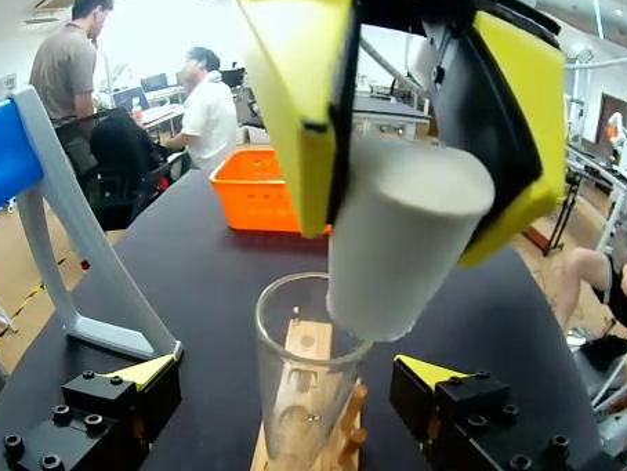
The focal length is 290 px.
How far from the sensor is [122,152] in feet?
3.127

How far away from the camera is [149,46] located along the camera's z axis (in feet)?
12.634

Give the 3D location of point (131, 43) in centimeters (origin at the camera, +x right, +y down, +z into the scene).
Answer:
(-300.1, -343.6, 353.9)

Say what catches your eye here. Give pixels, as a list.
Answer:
- stopper (401,246)
- test tube (304,377)

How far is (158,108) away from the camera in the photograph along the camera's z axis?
2.003 meters

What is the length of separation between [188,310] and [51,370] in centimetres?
19.1

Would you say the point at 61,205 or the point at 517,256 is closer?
the point at 61,205

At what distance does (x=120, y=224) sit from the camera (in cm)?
108.3

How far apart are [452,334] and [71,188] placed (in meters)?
0.383

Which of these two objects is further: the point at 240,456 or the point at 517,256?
the point at 517,256

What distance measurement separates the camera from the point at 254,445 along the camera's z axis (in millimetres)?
187

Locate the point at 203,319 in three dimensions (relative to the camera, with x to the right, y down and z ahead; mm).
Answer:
(-120, 93, 298)

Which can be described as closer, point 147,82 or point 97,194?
point 97,194

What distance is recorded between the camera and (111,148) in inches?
36.71

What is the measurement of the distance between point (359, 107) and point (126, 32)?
4.656 m

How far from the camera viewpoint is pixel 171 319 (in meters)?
0.292

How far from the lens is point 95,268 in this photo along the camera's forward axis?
0.177 metres

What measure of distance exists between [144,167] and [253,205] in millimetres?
884
